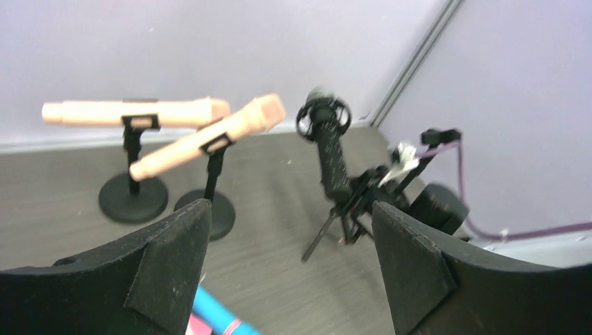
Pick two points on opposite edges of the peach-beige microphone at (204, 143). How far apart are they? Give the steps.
Physical size ≈ 23.4 cm
Edge pixels: (135, 180), (281, 104)
Apparent size = sqrt((281 - 135)^2 + (180 - 104)^2) = 165 px
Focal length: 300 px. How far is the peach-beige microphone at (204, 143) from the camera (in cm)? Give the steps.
Distance from the camera = focal length * physical size / apparent size = 300 * 23.4 / 165 = 42.5 cm
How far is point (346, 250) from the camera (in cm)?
62.3
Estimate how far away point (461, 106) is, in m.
0.793
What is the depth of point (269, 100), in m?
0.416
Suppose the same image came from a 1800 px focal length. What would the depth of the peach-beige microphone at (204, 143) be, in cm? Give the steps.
Distance from the camera = focal length * physical size / apparent size = 1800 * 23.4 / 165 = 255.3 cm
